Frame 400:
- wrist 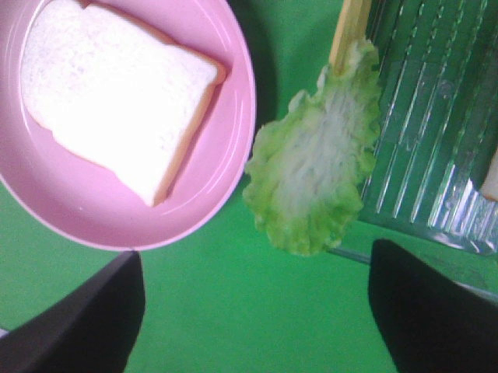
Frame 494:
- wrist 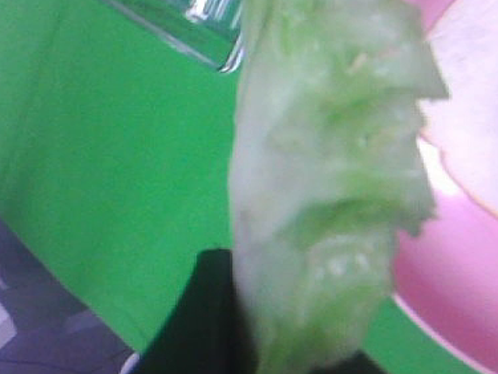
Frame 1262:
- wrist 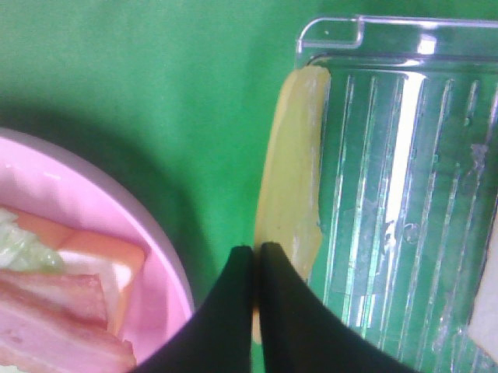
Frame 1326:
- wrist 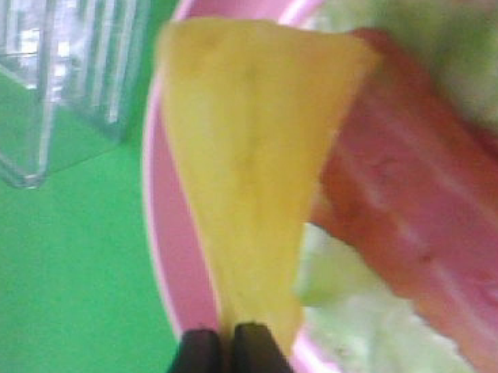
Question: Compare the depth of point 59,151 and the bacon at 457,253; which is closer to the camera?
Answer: The bacon at 457,253.

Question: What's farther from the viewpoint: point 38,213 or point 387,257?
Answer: Point 38,213.

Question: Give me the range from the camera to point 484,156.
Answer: Around 157mm.

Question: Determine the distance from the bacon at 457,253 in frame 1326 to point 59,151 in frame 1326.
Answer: Around 193mm.

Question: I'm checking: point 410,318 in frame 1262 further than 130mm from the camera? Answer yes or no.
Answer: Yes.

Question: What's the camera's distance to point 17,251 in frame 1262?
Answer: Around 185mm.

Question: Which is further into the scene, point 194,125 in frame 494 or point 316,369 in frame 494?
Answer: Point 194,125 in frame 494.

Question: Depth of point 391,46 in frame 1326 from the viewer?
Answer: Around 170mm.

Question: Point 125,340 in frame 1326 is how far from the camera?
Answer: Around 324mm.

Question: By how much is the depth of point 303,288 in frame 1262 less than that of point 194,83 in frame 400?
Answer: 156mm.

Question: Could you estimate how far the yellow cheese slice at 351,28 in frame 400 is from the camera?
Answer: Around 185mm.

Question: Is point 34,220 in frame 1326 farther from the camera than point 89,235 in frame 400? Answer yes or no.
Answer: Yes.

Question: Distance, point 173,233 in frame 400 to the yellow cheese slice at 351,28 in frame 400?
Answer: Around 173mm.

